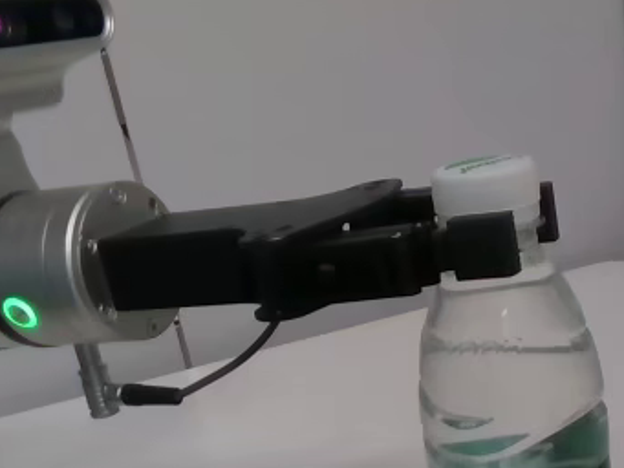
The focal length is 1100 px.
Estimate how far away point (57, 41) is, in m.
0.366
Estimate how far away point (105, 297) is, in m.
0.364
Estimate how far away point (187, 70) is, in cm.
72.9
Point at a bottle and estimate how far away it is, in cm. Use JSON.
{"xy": [509, 368], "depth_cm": 35.0}
